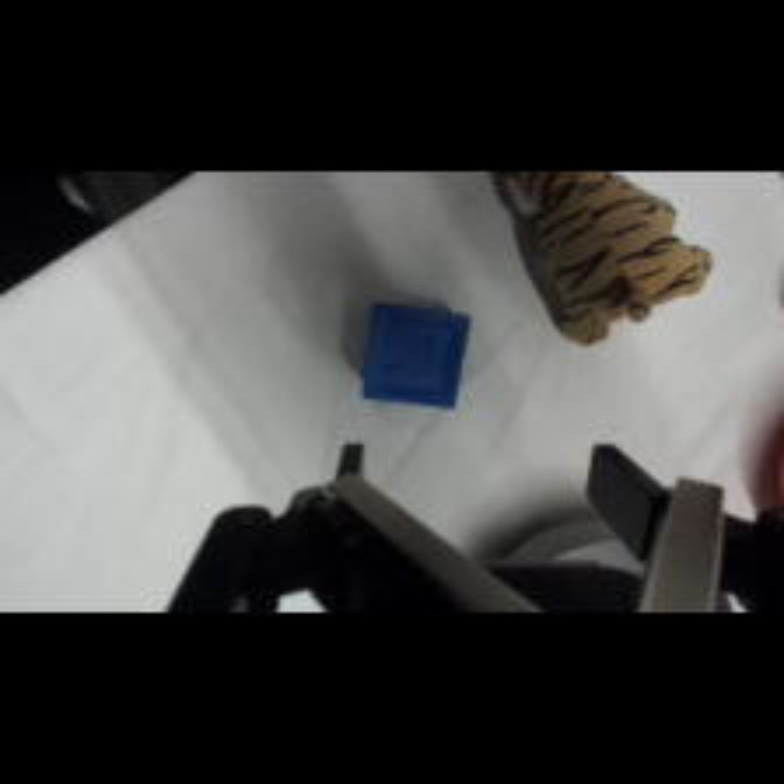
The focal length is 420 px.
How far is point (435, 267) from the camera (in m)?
0.28
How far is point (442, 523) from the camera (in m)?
0.32
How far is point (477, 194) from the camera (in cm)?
27.4
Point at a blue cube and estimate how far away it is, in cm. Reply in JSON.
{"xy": [414, 358], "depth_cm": 24.7}
